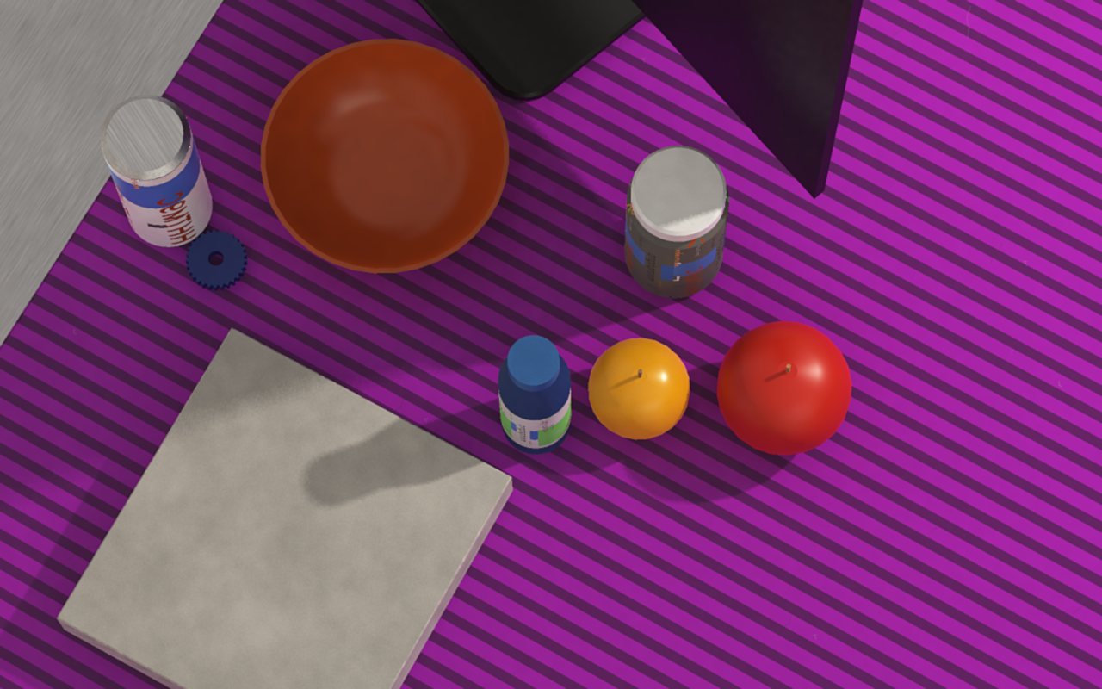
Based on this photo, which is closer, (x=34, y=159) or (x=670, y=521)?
(x=670, y=521)

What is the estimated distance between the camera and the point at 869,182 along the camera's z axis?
2.186m

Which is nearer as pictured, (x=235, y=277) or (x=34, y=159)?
(x=235, y=277)

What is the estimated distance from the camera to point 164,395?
84.63 inches

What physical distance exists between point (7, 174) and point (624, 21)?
97.7cm

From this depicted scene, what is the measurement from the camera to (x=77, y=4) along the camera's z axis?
307.9 centimetres

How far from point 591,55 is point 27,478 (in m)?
0.437

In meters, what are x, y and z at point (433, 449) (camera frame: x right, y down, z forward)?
(-0.070, 0.063, 2.103)

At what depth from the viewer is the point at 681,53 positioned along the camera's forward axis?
2.119 meters

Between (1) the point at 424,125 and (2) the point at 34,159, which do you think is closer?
(1) the point at 424,125

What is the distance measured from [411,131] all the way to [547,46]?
0.101 m

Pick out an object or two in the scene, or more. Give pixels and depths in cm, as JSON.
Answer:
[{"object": "gear", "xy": [213, 248], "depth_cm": 216.9}, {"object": "jar", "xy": [676, 221], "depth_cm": 205.0}]

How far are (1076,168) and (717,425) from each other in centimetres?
28.0

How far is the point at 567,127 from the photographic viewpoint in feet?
7.209

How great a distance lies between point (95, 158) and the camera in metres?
3.038

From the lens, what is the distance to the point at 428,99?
218.9 cm

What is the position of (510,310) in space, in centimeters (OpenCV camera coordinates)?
(-2.5, -2.1, 216.4)

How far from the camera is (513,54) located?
2201 mm
